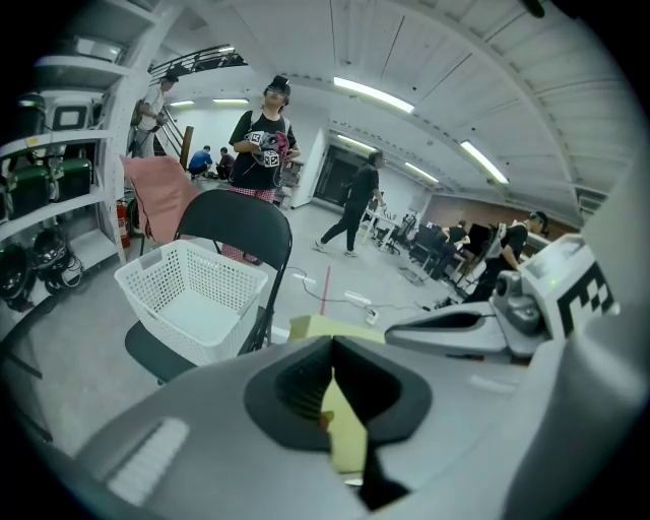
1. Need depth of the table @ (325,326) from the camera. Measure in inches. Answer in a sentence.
The table @ (325,326) lies at roughly 22.0 inches from the camera.
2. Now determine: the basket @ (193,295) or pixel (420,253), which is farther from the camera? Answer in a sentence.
As for the basket @ (193,295) and pixel (420,253), the farther away is pixel (420,253).
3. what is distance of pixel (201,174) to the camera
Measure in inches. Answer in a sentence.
Pixel (201,174) sits 112.5 inches from the camera.
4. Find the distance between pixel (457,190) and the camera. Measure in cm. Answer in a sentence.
In this image, the depth of pixel (457,190) is roughly 410.0 centimetres.
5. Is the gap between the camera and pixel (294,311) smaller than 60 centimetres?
no
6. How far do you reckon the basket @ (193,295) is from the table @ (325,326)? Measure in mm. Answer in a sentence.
Going straight from the basket @ (193,295) to the table @ (325,326) covers 515 millimetres.
